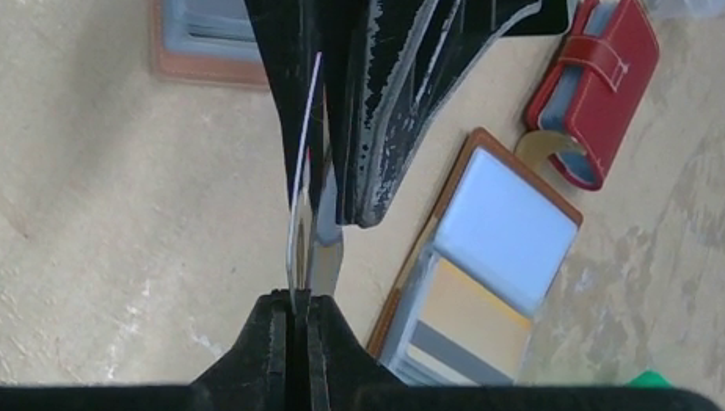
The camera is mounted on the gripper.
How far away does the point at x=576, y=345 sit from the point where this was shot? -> 0.464 meters
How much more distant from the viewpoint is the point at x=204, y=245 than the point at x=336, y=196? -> 0.113 meters
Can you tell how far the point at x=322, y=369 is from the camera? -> 0.093 meters
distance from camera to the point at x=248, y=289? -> 0.314 meters
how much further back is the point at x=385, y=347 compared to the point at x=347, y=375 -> 0.261 meters
